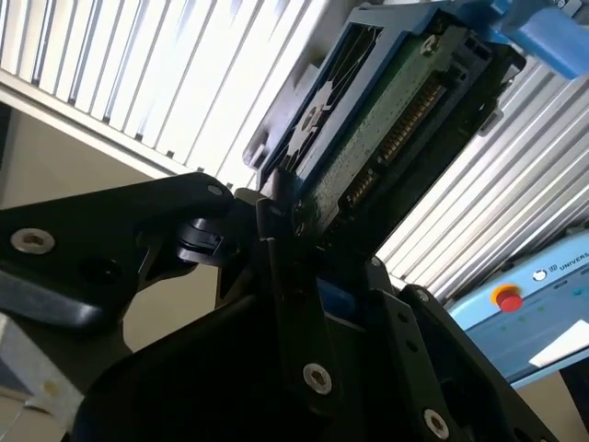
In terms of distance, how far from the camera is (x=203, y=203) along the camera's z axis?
103 millimetres

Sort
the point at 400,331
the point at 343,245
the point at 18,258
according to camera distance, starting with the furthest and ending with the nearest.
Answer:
the point at 343,245
the point at 400,331
the point at 18,258

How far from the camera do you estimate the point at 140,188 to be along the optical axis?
9.6 cm

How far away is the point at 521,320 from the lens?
0.50 metres

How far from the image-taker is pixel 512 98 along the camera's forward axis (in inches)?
15.32

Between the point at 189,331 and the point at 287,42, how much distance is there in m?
0.36

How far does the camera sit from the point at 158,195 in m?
0.10

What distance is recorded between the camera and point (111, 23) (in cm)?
37.1

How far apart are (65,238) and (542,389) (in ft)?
6.05

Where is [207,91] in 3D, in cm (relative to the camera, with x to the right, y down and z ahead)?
(-9.4, -14.1, 40.1)

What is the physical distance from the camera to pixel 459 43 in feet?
0.30

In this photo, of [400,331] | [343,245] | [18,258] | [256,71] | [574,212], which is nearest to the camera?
[18,258]

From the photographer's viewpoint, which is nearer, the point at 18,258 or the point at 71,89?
the point at 18,258

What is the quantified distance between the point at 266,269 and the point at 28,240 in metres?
0.05

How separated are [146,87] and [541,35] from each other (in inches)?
15.91

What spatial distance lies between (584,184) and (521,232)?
88mm

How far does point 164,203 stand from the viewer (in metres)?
0.10

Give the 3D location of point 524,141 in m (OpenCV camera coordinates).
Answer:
(0.263, -0.089, 0.410)

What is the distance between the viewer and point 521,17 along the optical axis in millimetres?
81

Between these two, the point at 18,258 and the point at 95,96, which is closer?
the point at 18,258

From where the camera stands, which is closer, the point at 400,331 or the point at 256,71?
the point at 400,331

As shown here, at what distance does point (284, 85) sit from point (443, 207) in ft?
0.81

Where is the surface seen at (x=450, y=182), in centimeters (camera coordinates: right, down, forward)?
(19.1, -4.4, 44.1)
